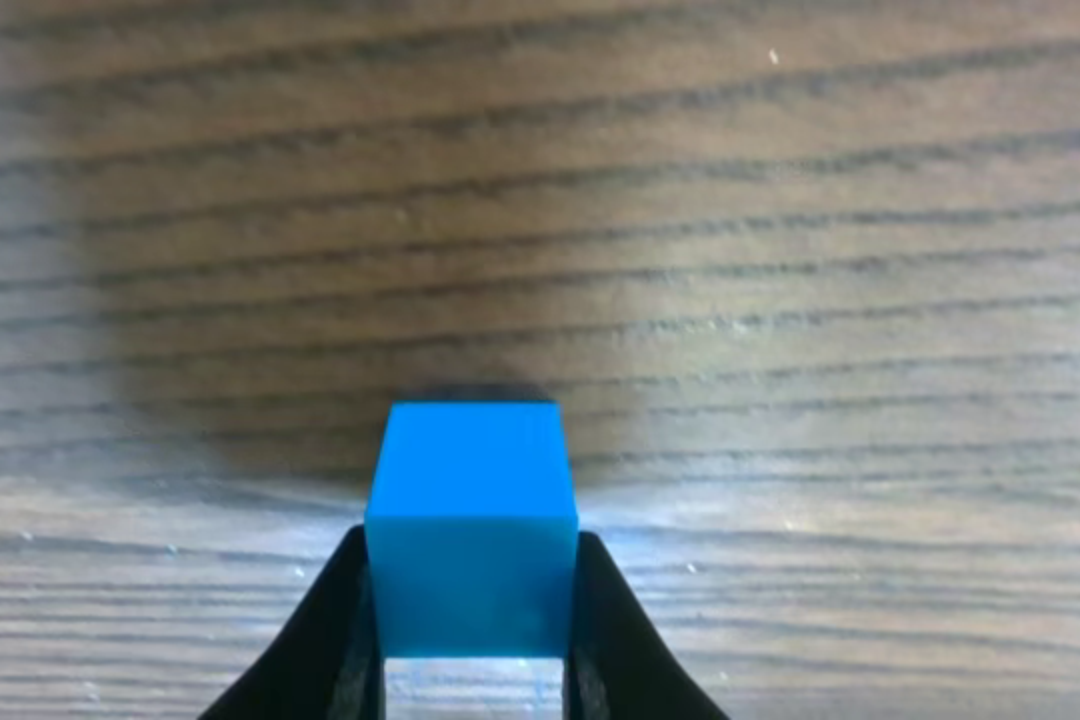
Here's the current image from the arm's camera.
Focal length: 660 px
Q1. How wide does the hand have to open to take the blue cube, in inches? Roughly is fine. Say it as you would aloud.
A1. One inch.

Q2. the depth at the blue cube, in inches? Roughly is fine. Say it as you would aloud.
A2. Three inches.

